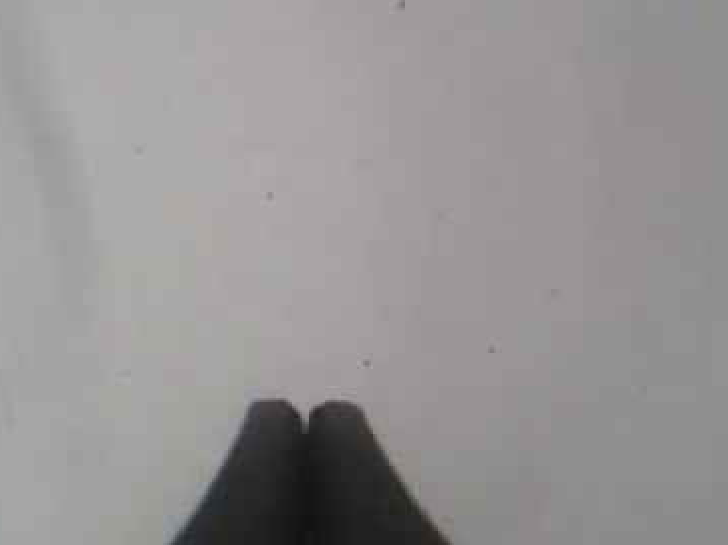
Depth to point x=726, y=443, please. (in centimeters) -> I'd say 21.9 centimeters.
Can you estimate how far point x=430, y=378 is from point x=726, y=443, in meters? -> About 0.063 meters.
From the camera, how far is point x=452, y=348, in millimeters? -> Roughly 214 millimeters from the viewpoint.
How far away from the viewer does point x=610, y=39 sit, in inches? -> Looks like 7.5 inches.
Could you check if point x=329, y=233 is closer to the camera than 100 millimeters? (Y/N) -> N
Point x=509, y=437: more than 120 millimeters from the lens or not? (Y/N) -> Y
